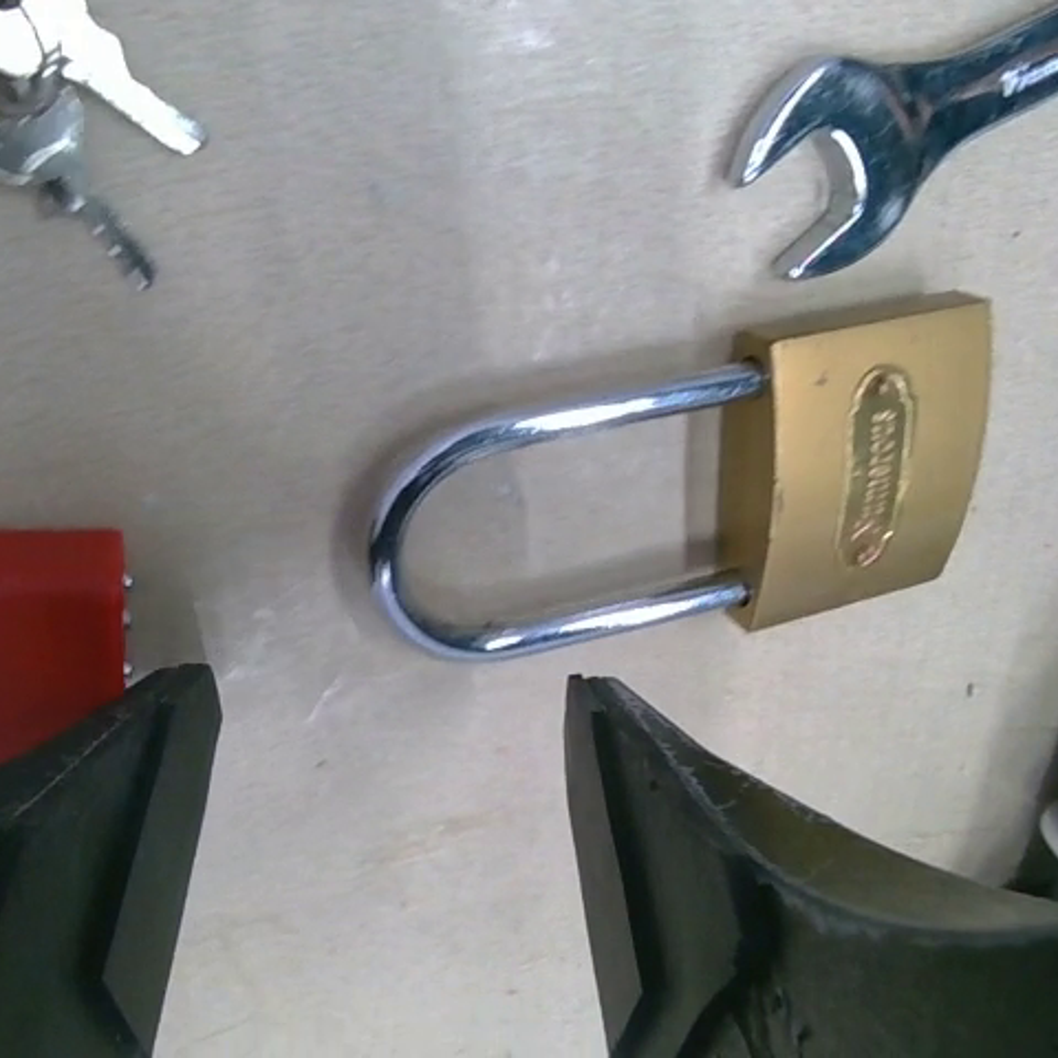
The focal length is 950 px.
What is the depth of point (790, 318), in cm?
16.5
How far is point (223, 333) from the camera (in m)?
0.136
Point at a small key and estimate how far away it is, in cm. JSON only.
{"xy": [16, 120], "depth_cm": 11.7}
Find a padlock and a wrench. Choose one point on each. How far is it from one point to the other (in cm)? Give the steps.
Padlock: pixel (847, 386), depth ≈ 15.8 cm
Wrench: pixel (893, 115), depth ≈ 15.1 cm
Gap in the image plane ≈ 4.3 cm
Depth gap = 15.8 - 15.1 = 0.7 cm
Straight-line distance = √(gap in the image plane² + depth gap²) = √(4.3² + 0.7²) = 4.4 cm
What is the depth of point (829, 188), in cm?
15.8
